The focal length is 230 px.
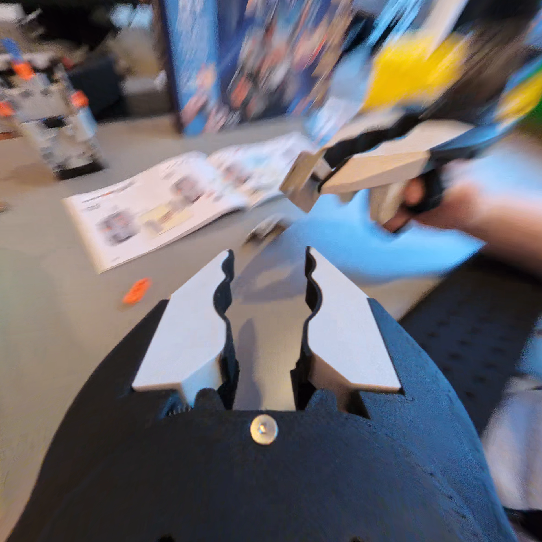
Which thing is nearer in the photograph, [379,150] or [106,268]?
[379,150]

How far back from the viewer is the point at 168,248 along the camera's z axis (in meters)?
0.253

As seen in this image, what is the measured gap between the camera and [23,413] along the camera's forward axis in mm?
155

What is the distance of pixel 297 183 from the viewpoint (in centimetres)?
13.3

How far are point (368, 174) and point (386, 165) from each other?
0.038 ft

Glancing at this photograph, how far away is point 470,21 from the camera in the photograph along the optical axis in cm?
15.2

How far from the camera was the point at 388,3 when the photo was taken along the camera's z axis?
2002mm

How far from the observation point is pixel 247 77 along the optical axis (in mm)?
368

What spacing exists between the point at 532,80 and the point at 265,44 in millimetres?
583

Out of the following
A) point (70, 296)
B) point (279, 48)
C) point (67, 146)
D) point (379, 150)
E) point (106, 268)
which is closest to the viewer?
point (379, 150)

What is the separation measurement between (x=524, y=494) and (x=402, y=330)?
0.212m

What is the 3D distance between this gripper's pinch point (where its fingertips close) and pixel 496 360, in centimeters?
23.8

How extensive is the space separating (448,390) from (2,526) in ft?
0.767

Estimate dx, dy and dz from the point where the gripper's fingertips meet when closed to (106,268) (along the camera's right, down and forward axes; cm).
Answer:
(-16.4, 1.2, 7.4)

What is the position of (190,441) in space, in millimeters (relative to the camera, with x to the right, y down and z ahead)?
(-17, 36, 48)

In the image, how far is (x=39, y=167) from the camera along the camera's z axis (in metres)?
0.294

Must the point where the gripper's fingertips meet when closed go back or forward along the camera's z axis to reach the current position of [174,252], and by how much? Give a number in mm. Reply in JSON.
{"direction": "forward", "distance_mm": 99}

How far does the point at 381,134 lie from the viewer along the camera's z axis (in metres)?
0.166

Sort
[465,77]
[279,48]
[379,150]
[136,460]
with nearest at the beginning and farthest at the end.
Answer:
[136,460] → [379,150] → [465,77] → [279,48]

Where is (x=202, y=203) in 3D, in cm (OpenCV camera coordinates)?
(-8.4, -8.3, 27.9)

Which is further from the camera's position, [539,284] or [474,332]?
[539,284]

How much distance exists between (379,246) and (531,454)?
0.226m

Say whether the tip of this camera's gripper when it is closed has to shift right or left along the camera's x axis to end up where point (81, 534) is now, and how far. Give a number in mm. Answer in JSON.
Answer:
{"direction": "left", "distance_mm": 31}

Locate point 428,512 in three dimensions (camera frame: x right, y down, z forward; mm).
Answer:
(27, 42, 39)

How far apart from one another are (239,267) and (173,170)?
174 millimetres

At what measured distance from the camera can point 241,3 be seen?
295 mm

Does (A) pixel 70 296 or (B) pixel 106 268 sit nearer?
(A) pixel 70 296
